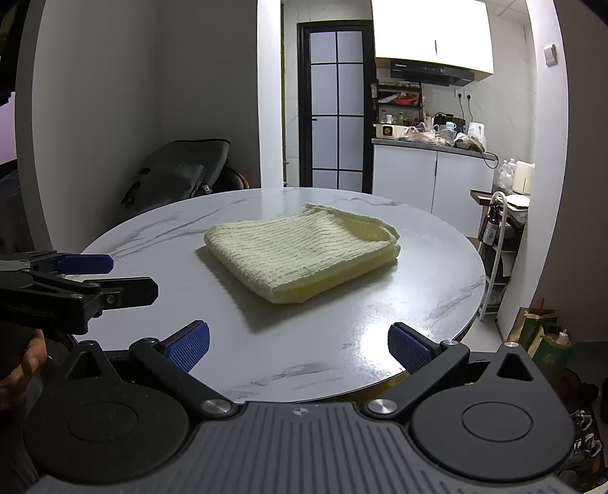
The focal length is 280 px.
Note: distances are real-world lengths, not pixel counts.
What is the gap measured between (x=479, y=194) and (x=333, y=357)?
5.436 ft

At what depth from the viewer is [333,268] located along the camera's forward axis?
0.236 metres

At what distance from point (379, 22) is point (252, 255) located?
2349 mm

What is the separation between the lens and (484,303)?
1.204 m

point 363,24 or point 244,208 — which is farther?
point 363,24

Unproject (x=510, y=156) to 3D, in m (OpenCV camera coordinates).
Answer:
(1.947, -0.945, 1.977)

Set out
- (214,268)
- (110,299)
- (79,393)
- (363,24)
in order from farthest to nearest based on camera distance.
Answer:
(363,24)
(214,268)
(110,299)
(79,393)

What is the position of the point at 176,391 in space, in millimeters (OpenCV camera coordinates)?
(-31, 33, 59)

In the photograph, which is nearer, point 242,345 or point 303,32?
point 242,345

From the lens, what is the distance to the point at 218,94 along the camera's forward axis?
907 mm

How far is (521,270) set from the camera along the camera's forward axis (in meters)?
0.988

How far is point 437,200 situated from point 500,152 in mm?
961

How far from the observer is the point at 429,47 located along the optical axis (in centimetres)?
155.2

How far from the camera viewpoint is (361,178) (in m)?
2.598

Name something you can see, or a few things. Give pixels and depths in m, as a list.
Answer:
- white rack [498,248]: 1.087 m
- chair [237,181]: 0.933 m
- floor [485,334]: 1.134 m

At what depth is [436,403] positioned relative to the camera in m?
0.053

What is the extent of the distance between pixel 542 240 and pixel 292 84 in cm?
244.2

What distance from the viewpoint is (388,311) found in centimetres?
21.5
